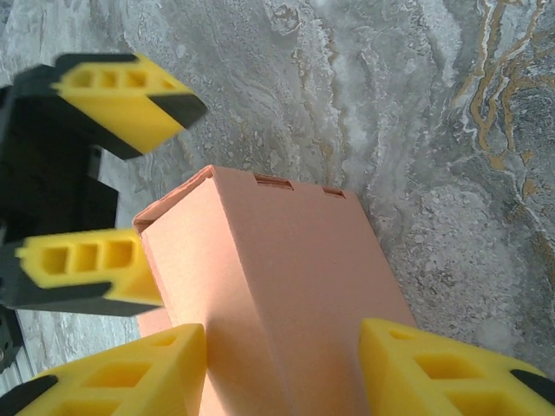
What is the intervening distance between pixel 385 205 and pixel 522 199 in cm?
5.5

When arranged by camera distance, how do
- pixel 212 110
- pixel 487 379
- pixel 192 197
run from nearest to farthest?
1. pixel 487 379
2. pixel 192 197
3. pixel 212 110

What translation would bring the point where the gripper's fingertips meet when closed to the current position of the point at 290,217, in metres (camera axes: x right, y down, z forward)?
(0.003, -0.032, 0.021)

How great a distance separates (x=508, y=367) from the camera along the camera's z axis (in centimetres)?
6.3

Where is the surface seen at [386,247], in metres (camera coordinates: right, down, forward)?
(0.052, 0.019, 0.163)

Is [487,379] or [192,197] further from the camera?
[192,197]

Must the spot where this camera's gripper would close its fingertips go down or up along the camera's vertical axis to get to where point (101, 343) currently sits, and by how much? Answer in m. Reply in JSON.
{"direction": "down", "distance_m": 0.084}

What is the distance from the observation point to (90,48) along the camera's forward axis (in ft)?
1.085

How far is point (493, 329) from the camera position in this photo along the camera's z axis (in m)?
0.137

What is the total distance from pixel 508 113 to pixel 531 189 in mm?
32

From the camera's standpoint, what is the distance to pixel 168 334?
0.083m

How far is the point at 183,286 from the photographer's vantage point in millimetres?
100

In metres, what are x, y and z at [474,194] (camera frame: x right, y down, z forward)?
(0.084, -0.006, 0.144)

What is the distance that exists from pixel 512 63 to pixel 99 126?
0.193 metres

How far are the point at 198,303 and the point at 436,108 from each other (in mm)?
133

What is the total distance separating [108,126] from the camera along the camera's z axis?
0.570 feet

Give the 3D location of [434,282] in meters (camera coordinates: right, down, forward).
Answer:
(0.069, 0.033, 0.151)

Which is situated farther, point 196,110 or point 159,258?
point 196,110

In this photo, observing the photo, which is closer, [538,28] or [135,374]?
[135,374]

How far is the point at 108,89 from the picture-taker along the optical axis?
0.507 ft

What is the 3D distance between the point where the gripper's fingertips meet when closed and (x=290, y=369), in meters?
0.011

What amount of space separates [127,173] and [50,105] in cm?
13.1

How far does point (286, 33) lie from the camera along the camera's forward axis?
0.202 metres

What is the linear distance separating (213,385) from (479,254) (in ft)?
0.384

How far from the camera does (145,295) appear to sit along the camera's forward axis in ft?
0.421

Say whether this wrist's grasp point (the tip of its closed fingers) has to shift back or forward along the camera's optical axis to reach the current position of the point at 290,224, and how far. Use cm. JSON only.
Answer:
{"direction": "forward", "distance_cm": 1.9}

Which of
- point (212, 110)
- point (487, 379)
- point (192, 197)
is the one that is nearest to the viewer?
point (487, 379)
